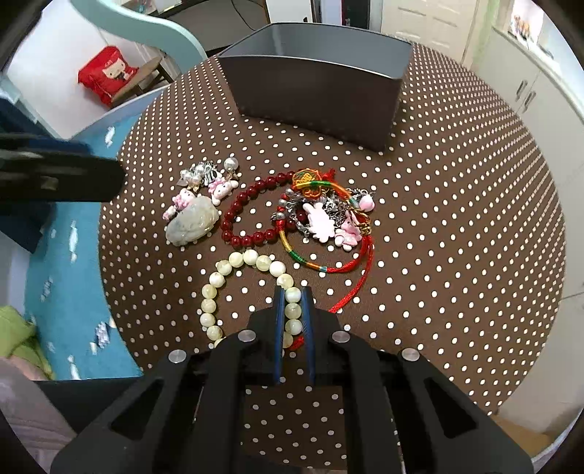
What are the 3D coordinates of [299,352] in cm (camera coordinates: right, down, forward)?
(0.4, 6.7, 12.0)

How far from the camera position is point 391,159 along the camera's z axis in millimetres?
157

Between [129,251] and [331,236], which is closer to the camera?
[331,236]

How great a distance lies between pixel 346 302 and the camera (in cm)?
12.5

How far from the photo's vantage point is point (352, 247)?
0.137 metres

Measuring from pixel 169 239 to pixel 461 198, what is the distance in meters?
0.226

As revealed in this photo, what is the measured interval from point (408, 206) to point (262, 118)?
0.479 feet

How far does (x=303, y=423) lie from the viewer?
0.103 metres

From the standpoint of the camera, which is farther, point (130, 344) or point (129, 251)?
point (129, 251)

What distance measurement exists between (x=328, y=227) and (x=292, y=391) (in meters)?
0.105

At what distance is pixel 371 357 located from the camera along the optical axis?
0.064m

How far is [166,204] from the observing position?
0.168 m

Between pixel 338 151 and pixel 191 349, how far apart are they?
18.0 centimetres

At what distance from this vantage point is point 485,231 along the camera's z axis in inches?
4.99

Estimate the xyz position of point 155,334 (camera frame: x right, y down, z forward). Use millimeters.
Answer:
(-101, 72, 133)

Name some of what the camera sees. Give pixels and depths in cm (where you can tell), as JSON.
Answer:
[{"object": "cream bead bracelet", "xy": [233, 260]}, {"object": "brown dotted round table", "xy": [455, 218], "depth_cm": 13.5}, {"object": "dark red bead bracelet", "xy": [242, 202]}, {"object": "pale jade pendant", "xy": [191, 222], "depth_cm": 15.0}, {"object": "open grey box", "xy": [314, 73], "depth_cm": 11.6}]

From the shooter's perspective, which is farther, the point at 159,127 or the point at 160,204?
the point at 159,127

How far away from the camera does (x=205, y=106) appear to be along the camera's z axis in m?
0.210
